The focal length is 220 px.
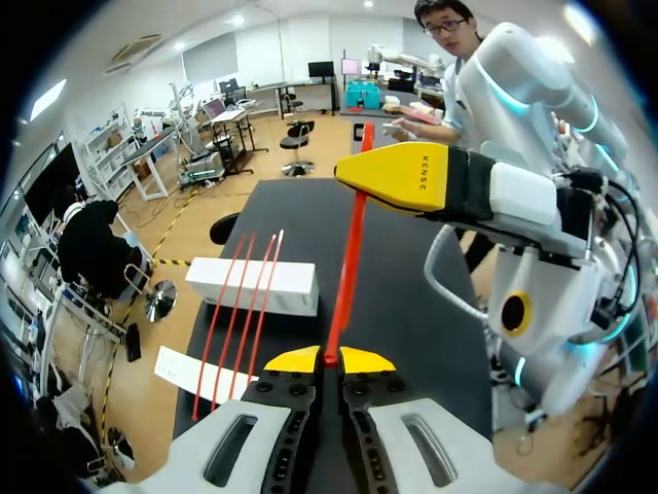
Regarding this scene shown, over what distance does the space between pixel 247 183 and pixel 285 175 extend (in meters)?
0.454

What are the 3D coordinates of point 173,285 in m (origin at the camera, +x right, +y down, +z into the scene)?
(-1.283, 0.247, 1.387)

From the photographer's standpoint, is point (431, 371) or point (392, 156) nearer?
point (392, 156)

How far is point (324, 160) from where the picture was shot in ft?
8.414

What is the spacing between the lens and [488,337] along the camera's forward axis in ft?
2.887

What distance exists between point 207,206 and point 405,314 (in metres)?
2.297

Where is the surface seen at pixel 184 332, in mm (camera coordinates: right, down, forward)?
(-1030, 541, 1177)

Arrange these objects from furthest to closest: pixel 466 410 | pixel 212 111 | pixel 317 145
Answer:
pixel 317 145 > pixel 212 111 > pixel 466 410

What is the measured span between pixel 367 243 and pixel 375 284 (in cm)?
13.0

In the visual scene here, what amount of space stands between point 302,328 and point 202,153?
8.967ft

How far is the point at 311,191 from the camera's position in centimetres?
74.2

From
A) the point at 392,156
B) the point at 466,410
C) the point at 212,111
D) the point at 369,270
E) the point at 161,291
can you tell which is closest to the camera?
the point at 392,156

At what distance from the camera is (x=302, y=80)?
347.5cm

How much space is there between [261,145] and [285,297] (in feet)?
10.779

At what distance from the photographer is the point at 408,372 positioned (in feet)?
1.210

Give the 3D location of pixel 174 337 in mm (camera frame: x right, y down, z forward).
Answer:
(-1117, 577, 1145)

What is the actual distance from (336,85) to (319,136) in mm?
1643

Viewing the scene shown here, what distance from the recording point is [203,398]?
32.3 centimetres

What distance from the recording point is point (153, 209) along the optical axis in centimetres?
211.8

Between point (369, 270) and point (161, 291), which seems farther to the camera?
point (161, 291)

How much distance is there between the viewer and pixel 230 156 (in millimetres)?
2327

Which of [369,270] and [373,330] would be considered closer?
[373,330]

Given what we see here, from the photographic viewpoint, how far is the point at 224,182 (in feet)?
7.578
